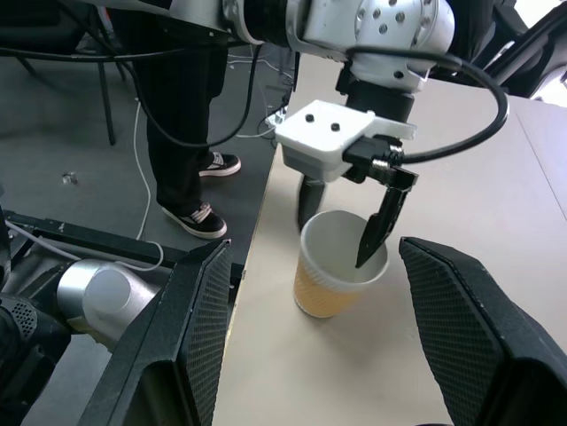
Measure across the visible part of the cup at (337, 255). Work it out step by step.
Real span ≈ 8.0 cm
Edge pixels: (294, 294), (362, 234)
Span in pixels = √((362 − 294)² + (294 − 234)²) = 91 px
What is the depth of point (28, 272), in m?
1.049
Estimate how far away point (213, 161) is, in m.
1.360
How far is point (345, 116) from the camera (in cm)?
21.8
